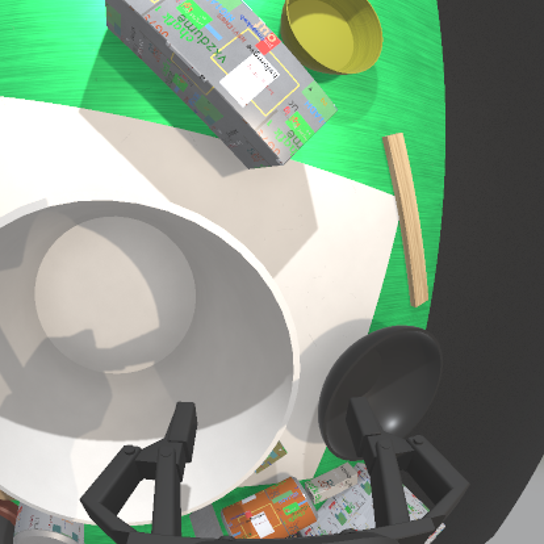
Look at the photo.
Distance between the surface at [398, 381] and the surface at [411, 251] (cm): 17.2
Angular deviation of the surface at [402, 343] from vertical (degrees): 42
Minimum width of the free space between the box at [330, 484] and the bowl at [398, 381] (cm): 8.0
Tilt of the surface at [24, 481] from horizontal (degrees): 88
